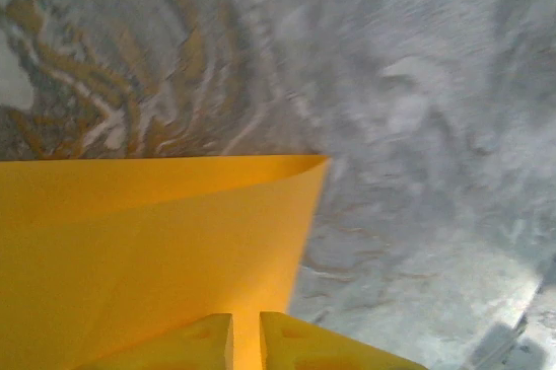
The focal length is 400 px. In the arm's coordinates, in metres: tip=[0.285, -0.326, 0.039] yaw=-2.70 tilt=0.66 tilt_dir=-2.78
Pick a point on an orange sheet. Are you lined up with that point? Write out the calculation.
Orange sheet: at (113, 265)
Going straight down, the gripper lands at: (201, 290)
Offset right in the picture ≈ -0.021 m
Offset up in the picture ≈ 0.020 m
Picture right, in the arm's axes = (cos(yaw), sin(yaw)) = (cos(-2.70), sin(-2.70)) = (-0.904, -0.427)
Picture up, in the arm's axes = (-sin(yaw), cos(yaw)) = (0.427, -0.904)
Move = offset right × picture right + offset up × picture up = -0.021 × (-0.904, -0.427) + 0.020 × (0.427, -0.904) = (0.028, -0.009) m
Target = tip + move = (0.285, -0.326) + (0.028, -0.009) = (0.313, -0.335) m
Distance to move = √(0.028² + (-0.009)²) = 0.029 m
Lined up (within 0.02 m)? 0.029 ≥ 0.02, so no
